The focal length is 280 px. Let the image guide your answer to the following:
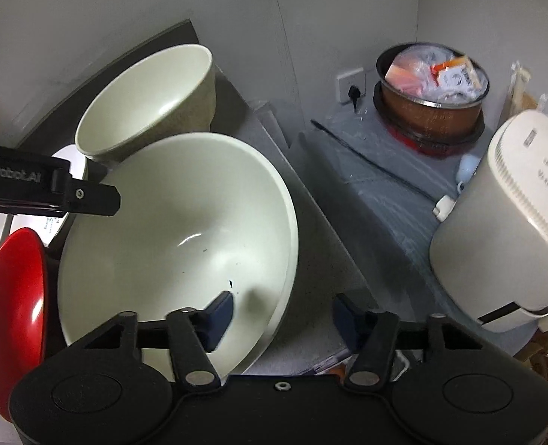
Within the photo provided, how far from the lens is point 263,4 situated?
384 millimetres

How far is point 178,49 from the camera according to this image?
231 millimetres

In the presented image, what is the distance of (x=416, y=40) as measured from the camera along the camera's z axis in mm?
553

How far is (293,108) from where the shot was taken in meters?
0.617

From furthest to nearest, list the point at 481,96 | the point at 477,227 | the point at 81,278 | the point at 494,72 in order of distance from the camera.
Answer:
the point at 494,72, the point at 481,96, the point at 477,227, the point at 81,278

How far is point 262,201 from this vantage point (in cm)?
14.4

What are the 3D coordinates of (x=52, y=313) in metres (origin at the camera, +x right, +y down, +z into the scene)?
(-0.132, 0.052, 0.120)

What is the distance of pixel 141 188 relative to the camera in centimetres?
16.8

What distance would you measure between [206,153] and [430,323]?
140 mm

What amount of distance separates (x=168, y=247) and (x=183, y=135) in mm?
82

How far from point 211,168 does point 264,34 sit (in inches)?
16.77

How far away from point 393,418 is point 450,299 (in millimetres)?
398

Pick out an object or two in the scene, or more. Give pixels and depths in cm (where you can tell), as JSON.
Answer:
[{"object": "cream rice cooker", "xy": [507, 222], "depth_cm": 18.4}, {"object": "glossy red plate", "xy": [12, 320]}, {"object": "shallow bowl", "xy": [177, 245], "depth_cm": 19.3}]

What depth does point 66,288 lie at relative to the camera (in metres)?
0.128

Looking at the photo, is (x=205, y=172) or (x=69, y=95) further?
(x=69, y=95)

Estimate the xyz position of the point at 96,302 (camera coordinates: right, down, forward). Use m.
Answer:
(-0.111, 0.049, 0.142)

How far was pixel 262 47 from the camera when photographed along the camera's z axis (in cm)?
46.0

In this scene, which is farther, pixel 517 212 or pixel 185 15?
pixel 185 15
